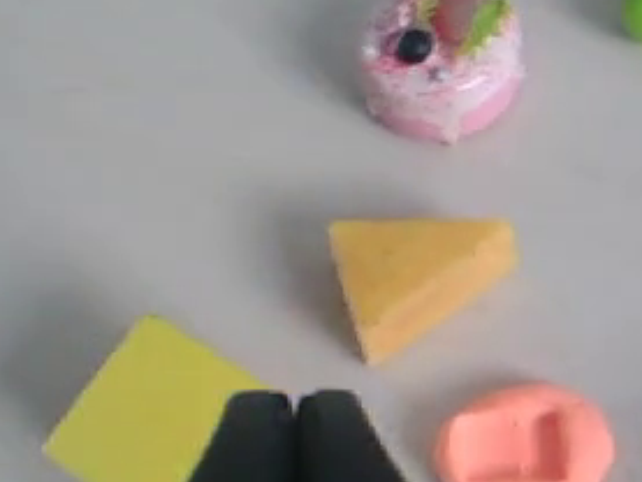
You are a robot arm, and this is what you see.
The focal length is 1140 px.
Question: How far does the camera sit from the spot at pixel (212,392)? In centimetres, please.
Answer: 39.8cm

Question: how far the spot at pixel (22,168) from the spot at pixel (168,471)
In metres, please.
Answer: 0.213m

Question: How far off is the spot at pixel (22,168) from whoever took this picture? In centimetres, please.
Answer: 54.4cm

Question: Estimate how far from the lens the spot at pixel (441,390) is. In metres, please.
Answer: 0.445m

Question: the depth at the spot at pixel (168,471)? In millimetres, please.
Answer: 388mm

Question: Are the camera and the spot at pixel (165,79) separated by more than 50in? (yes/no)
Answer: no

